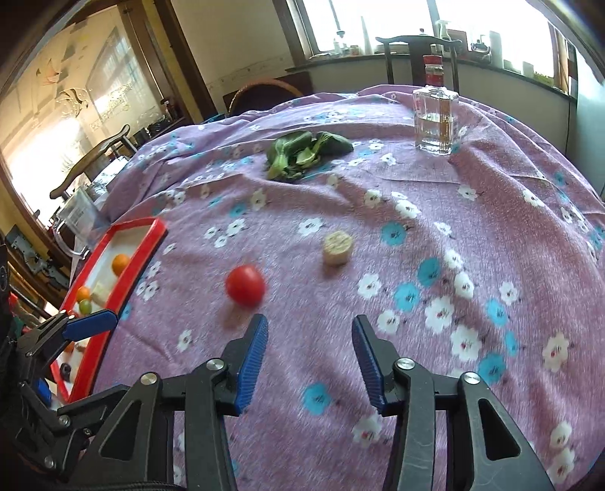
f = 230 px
the small red tomato seen at (244, 283) is the destination; in depth from the camera, the red-rimmed white tray seen at (148, 237) goes closer
Moving the small red tomato seen at (244, 283) over to the red-rimmed white tray seen at (148, 237) requires a horizontal shift in the frame to the left.
